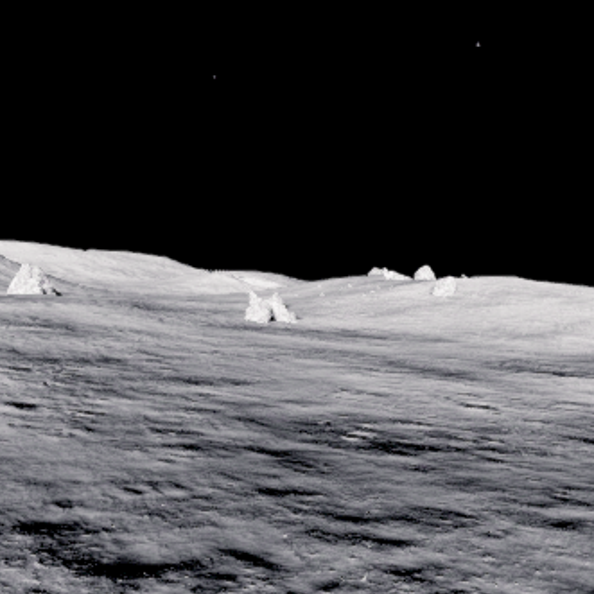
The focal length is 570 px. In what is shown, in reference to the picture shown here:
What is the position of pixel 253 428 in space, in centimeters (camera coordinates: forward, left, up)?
(1846, 107, -377)

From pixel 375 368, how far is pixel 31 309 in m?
35.0

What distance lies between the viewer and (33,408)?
19.4m

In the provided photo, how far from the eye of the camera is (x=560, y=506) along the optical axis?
40.7 feet

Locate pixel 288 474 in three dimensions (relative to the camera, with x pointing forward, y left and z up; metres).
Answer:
(13.90, 0.03, -3.87)

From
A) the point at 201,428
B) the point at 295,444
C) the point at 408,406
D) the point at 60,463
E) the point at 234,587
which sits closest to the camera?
the point at 234,587

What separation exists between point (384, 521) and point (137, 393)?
546 inches

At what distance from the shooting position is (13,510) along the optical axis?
1121cm

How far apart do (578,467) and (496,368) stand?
77.6ft

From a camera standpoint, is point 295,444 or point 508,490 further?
point 295,444

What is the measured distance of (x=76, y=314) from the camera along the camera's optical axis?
54.8 meters

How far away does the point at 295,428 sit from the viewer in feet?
61.6

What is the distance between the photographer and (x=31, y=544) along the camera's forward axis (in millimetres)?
9883

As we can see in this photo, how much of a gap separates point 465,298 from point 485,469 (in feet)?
216

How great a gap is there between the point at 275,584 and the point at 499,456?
9776mm

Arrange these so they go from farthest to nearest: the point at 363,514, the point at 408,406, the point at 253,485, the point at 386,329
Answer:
the point at 386,329
the point at 408,406
the point at 253,485
the point at 363,514

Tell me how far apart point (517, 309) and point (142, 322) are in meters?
45.2

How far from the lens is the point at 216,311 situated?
72982 millimetres

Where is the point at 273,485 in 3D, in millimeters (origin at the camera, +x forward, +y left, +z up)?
(13096, 323, -3843)

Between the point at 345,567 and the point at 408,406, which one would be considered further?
the point at 408,406

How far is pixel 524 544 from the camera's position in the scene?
10360 millimetres

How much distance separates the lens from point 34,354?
31.8m

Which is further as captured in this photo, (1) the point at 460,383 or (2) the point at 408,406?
(1) the point at 460,383
